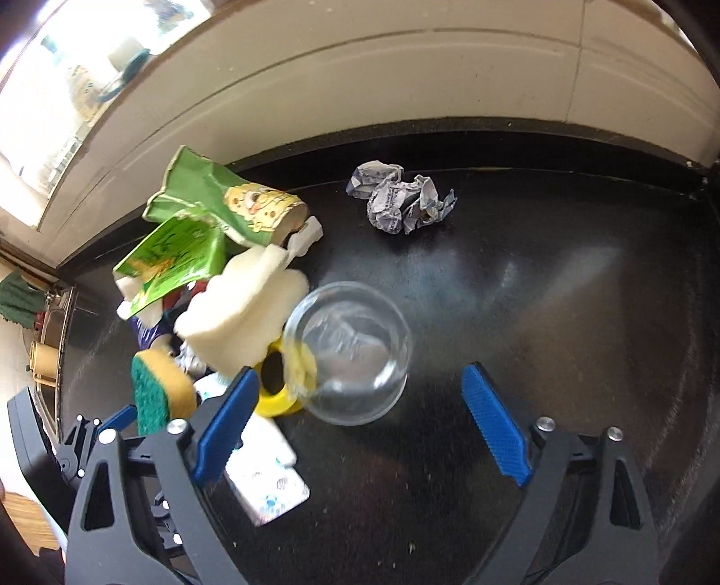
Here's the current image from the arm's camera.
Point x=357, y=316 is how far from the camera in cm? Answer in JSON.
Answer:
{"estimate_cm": 9.5}
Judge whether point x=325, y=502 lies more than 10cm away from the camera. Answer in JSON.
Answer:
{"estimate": true}
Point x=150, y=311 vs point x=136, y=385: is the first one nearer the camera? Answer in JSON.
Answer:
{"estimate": false}
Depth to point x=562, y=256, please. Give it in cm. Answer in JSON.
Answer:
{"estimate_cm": 15.4}
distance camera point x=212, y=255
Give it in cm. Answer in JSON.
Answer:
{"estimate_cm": 15.2}
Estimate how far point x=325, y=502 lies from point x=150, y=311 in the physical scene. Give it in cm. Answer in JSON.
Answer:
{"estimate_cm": 20.5}
